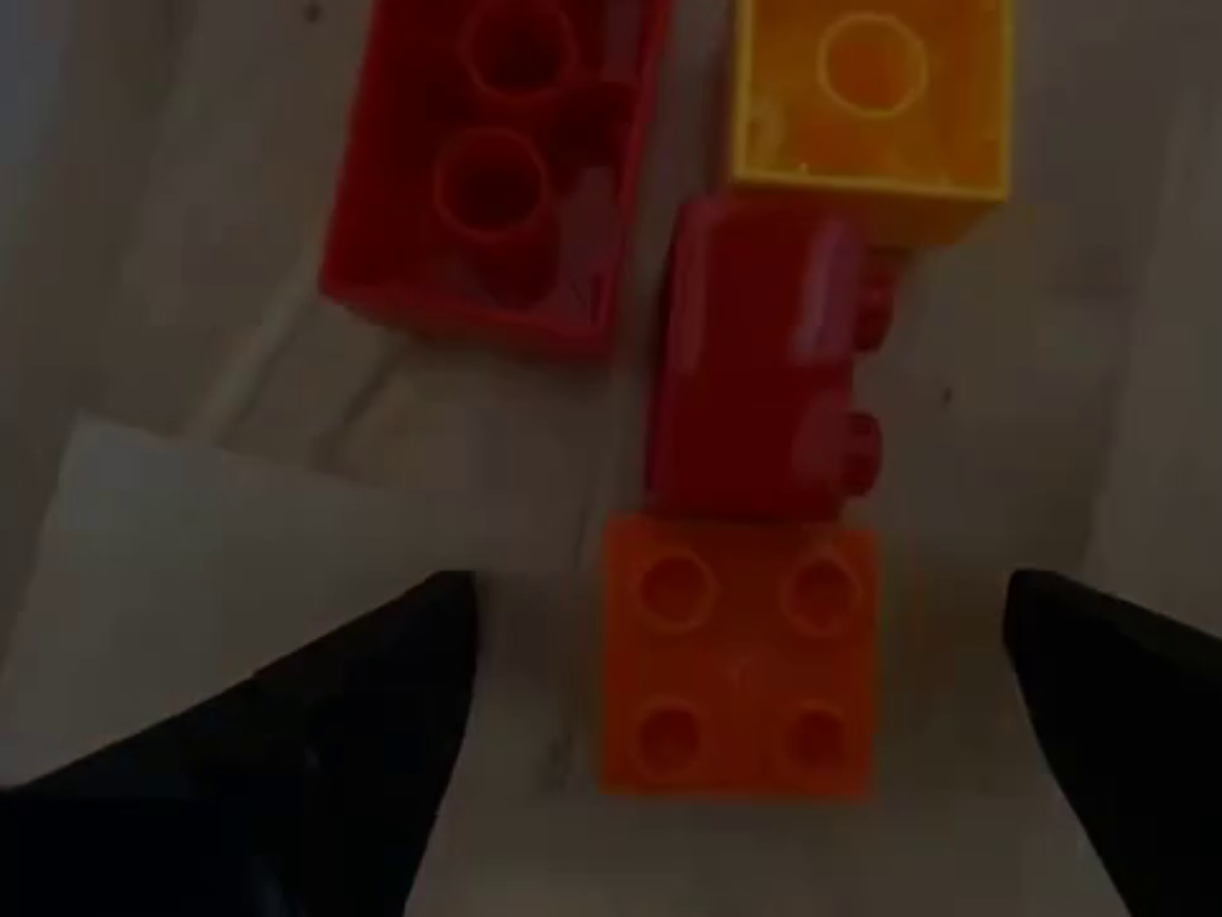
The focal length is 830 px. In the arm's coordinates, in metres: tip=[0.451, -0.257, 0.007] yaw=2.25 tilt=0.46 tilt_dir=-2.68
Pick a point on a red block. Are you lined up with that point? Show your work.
Red block: pixel (762, 362)
Where the gripper would land: (751, 611)
Error right in the picture ≈ -0.006 m
Error up in the picture ≈ 0.025 m
Picture right, in the arm's axes = (cos(yaw), sin(yaw)) = (cos(2.25), sin(2.25)) = (-0.628, 0.778)
Picture up, in the arm's axes = (-sin(yaw), cos(yaw)) = (-0.778, -0.628)
Move = error right * picture right + error up * picture up = -0.006 * (-0.628, 0.778) + 0.025 * (-0.778, -0.628) = (-0.016, -0.020) m
Target = tip + move = (0.451, -0.257) + (-0.016, -0.020) = (0.435, -0.277) m
Distance to move = sqrt((-0.016)^2 + (-0.020)^2) = 0.026 m
Lined up (within 0.02 m)? 0.026 >= 0.02, so no
